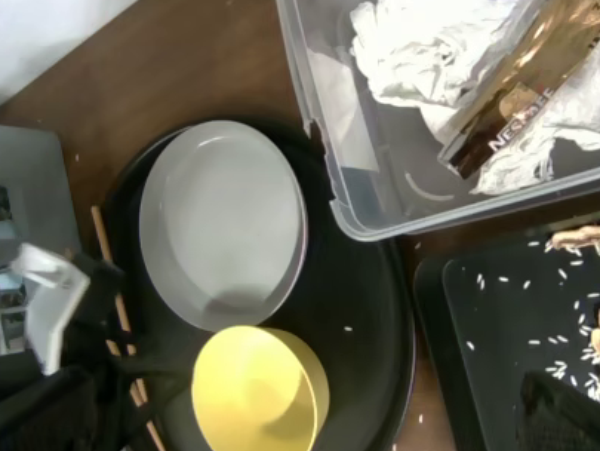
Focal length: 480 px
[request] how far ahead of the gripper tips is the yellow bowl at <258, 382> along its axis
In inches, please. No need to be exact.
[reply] 10 in.
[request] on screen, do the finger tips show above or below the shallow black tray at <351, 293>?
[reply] Below.
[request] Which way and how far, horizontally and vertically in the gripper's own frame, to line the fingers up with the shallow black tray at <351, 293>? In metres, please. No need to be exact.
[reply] Right 0.04 m; down 0.14 m.
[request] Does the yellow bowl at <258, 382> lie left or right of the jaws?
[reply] Left.
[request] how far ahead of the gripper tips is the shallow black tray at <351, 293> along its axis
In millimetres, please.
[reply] 252 mm.
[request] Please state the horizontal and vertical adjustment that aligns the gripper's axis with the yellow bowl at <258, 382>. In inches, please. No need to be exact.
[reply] Left 2 in; down 9 in.
